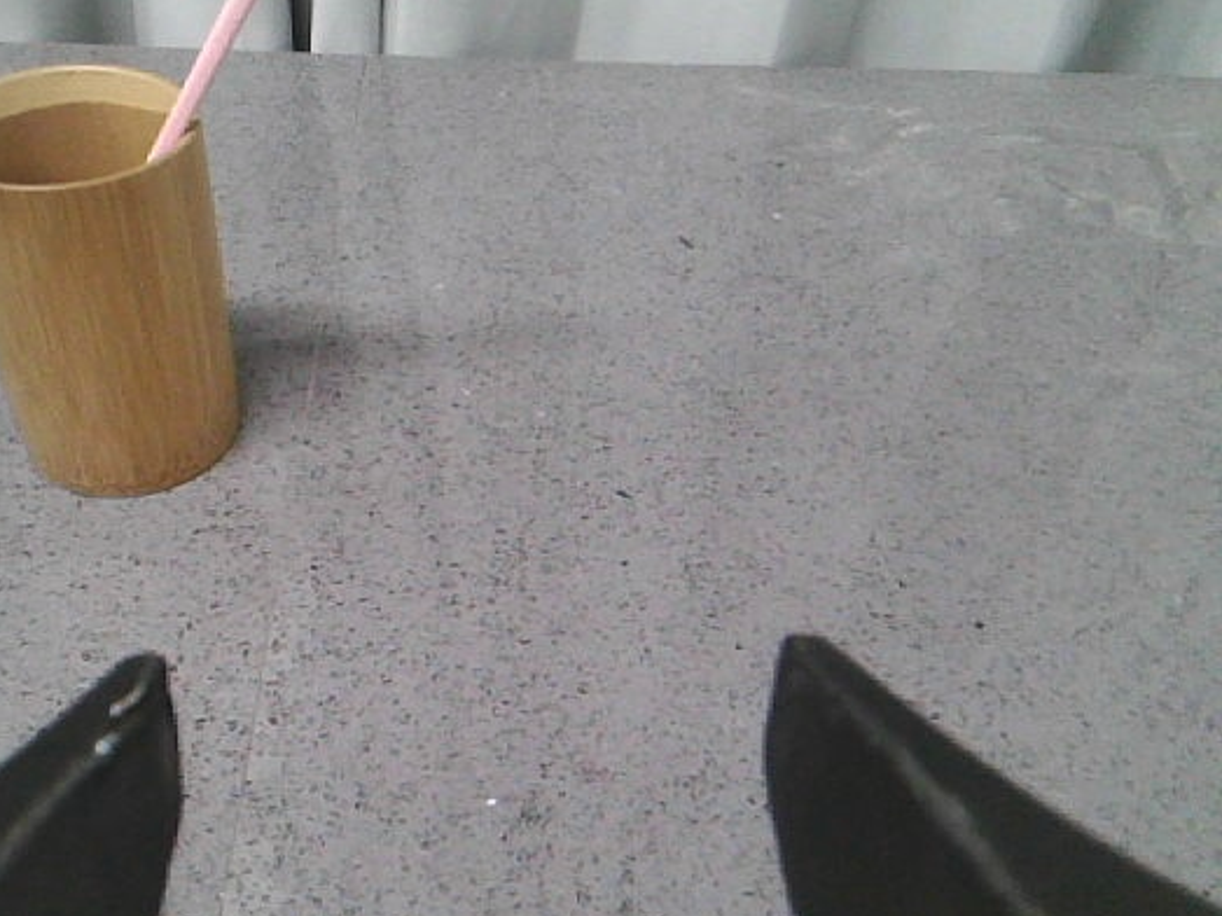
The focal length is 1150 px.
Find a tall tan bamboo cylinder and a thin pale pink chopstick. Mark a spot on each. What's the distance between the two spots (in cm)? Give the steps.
Tall tan bamboo cylinder: at (89, 251), depth ≈ 34.1 cm
Thin pale pink chopstick: at (183, 110), depth ≈ 35.2 cm
Difference across the image ≈ 5.1 cm
Depth difference = 35.2 - 34.1 = 1.1 cm
Straight-line distance = √(difference across the image² + depth difference²) = √(5.1² + 1.1²) = 5.2 cm
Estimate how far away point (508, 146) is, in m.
0.612
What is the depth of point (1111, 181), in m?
0.603
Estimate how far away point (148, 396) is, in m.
0.384
